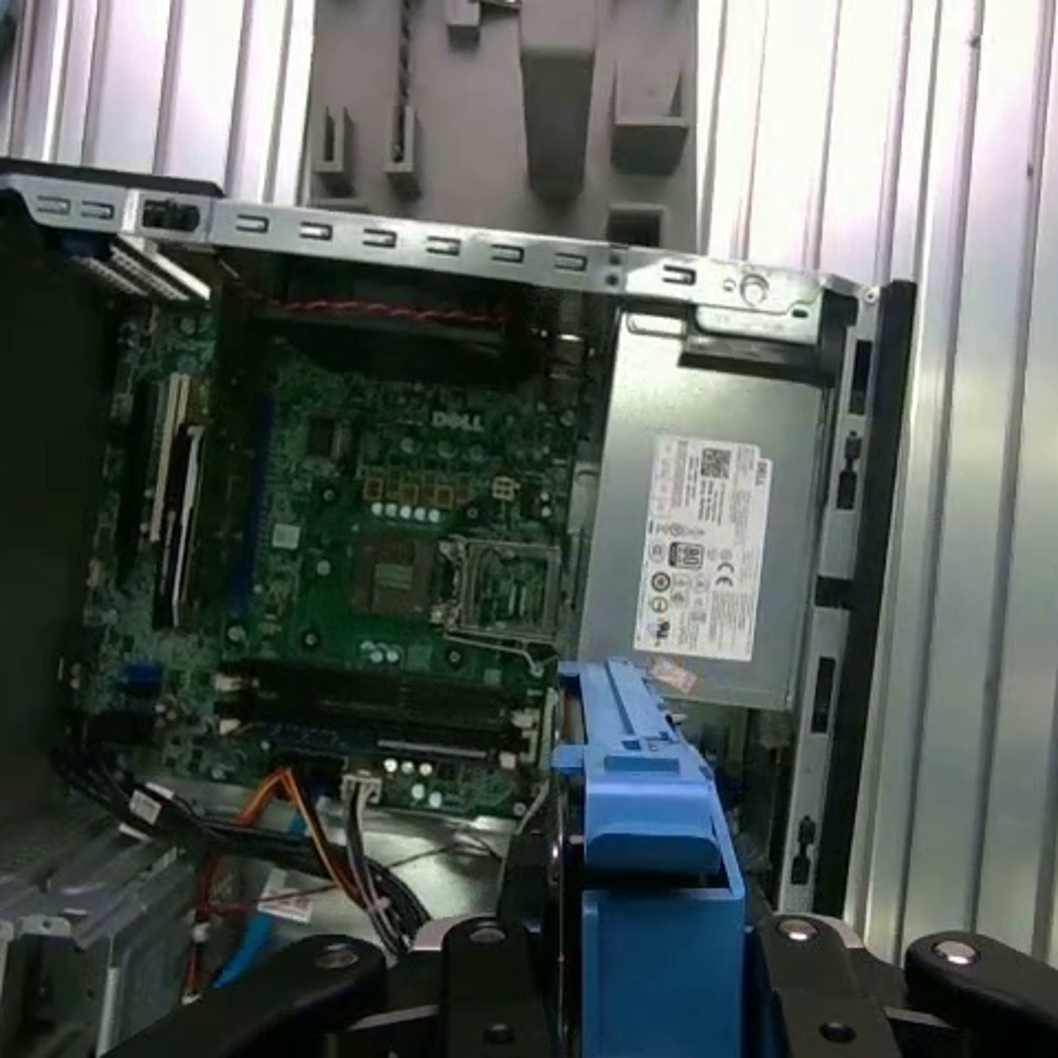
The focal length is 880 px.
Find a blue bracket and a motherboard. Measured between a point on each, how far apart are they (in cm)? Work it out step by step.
Blue bracket: at (666, 893), depth ≈ 11.8 cm
Motherboard: at (338, 549), depth ≈ 45.2 cm
Gap in the image plane ≈ 13.9 cm
Depth gap = 45.2 − 11.8 = 33.4 cm
Distance = √(gap in the image plane² + depth gap²) = √(13.9² + 33.4²) = 36.2 cm
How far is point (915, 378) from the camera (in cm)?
47.9
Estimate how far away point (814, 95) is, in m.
0.483
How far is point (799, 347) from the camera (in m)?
0.308
